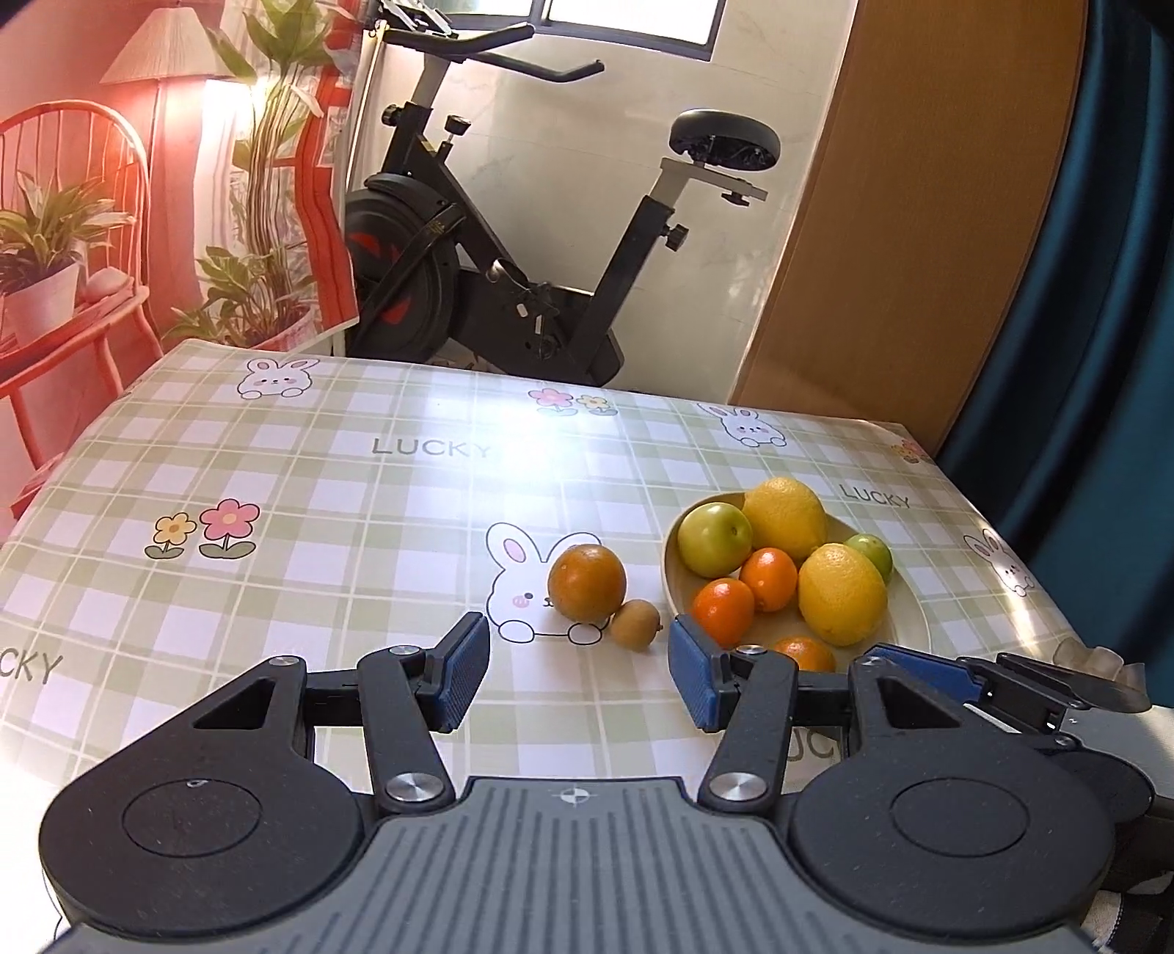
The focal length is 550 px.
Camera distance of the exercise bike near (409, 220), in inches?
41.0 inches.
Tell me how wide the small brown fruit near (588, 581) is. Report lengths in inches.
1.6 inches.
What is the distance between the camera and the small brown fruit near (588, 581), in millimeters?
278 millimeters.
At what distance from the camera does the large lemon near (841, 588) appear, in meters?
0.286 meters.
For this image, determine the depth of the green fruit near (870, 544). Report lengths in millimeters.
326 millimeters.
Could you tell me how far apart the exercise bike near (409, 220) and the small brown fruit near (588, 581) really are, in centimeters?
105.8 centimeters.
